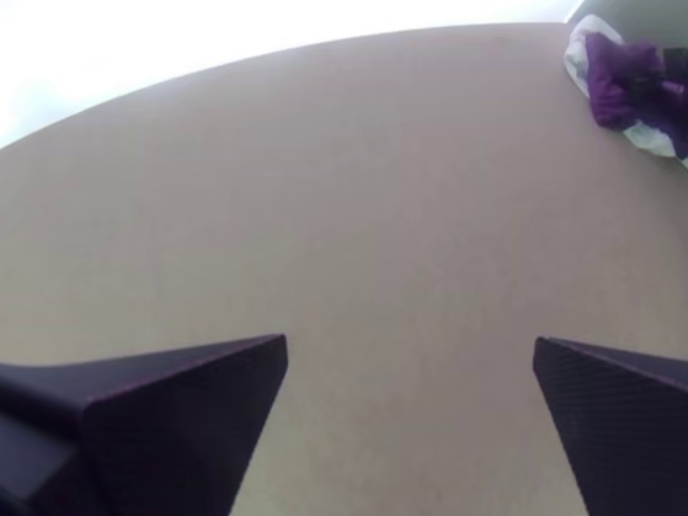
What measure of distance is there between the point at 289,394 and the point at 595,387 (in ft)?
0.922

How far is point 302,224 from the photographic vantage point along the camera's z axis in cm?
38.3

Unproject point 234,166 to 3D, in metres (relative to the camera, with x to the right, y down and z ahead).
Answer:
(-0.106, -0.085, 0.392)

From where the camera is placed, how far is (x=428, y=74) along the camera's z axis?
1.622 ft

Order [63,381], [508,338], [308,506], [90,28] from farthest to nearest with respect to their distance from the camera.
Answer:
1. [90,28]
2. [508,338]
3. [308,506]
4. [63,381]

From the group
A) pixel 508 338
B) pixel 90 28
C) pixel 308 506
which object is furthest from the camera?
pixel 90 28

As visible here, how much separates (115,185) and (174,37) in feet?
1.290

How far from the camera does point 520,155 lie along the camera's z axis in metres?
0.473

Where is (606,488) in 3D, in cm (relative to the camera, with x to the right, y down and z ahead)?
(5.1, 4.8, 6.5)

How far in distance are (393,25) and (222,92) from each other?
1.783 ft

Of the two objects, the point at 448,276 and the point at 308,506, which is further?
the point at 448,276

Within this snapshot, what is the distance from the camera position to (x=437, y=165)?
0.439m

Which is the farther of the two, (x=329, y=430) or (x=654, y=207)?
(x=654, y=207)

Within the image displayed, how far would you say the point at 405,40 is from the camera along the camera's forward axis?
51.3 cm

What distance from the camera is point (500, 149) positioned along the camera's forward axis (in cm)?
46.9

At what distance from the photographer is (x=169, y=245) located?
0.351 m

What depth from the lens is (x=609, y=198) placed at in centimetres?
48.1

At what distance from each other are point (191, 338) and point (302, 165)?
192 mm

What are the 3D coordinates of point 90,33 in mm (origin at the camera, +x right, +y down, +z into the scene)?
(-409, -333, 506)

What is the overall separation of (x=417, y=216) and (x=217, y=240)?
0.192 meters

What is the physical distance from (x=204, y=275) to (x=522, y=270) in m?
0.307

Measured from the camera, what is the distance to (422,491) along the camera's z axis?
0.310 metres
